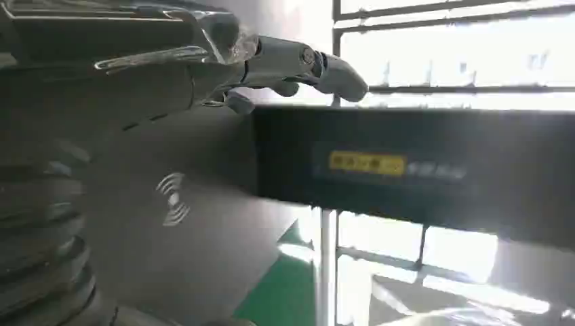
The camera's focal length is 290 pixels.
| the point at column 352, row 111 depth from viewpoint | 32.5 cm |
